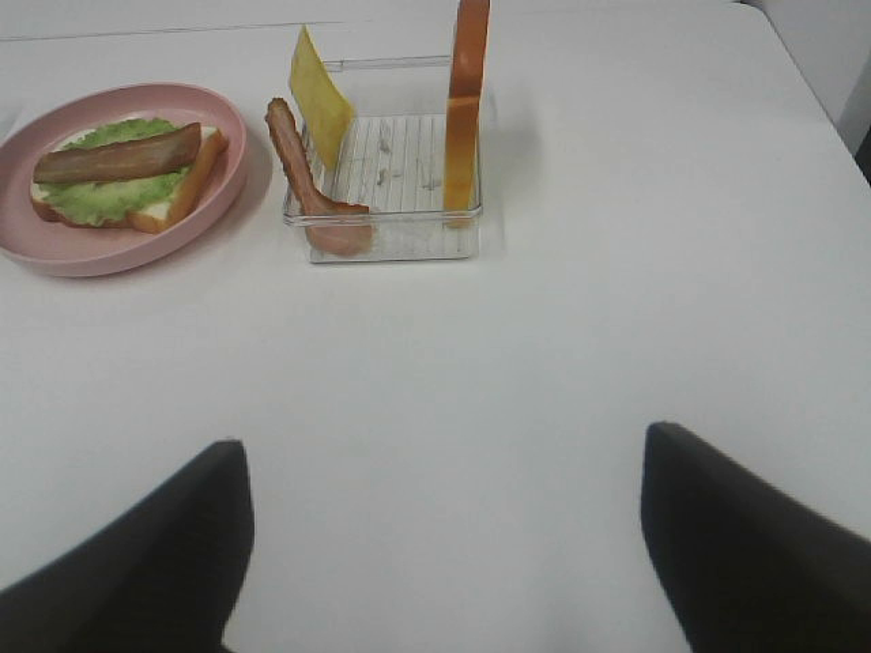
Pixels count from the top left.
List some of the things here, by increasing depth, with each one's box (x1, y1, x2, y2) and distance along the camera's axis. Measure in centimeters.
bacon strip: [265, 98, 374, 256]; 46.4 cm
bread slice: [30, 125, 229, 234]; 49.0 cm
pink plate: [0, 83, 246, 276]; 50.0 cm
bacon strip: [34, 122, 200, 184]; 51.9 cm
yellow cheese slice: [290, 26, 354, 170]; 54.5 cm

